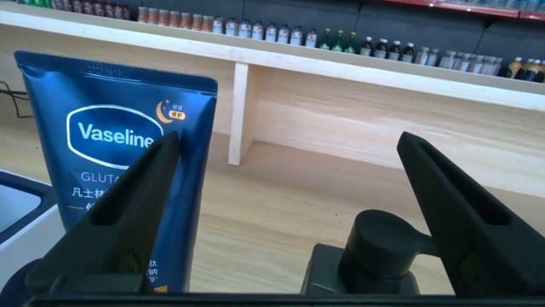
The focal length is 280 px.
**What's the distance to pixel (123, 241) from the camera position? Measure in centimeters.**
7.3

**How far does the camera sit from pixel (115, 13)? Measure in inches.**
74.7

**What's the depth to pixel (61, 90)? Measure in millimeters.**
120

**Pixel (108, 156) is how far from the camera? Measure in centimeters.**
13.0

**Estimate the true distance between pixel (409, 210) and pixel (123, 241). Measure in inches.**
15.2

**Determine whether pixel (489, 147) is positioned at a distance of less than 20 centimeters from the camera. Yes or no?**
no

